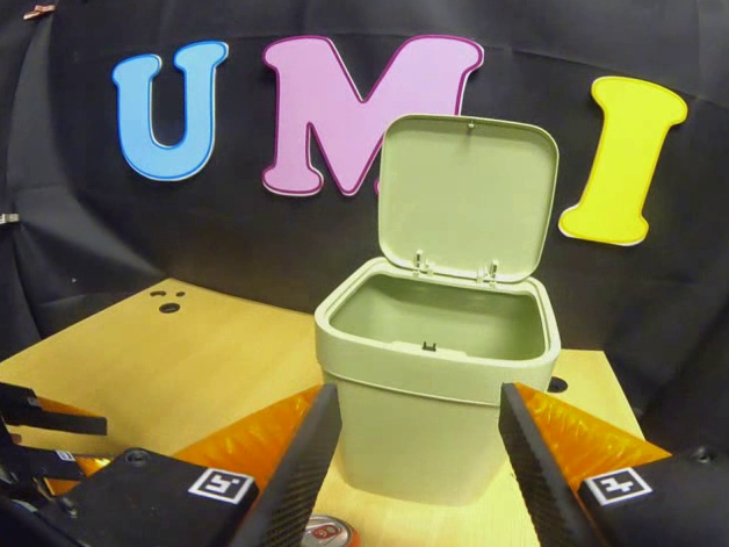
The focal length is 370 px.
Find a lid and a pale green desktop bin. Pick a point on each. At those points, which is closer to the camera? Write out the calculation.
Lid: pixel (463, 165), depth: about 38.0 cm
Pale green desktop bin: pixel (438, 330), depth: about 46.6 cm
Depths: 38.0 < 46.6
Closer to the camera: lid
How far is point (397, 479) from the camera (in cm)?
30.3
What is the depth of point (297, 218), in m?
0.624
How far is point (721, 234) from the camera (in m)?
0.486
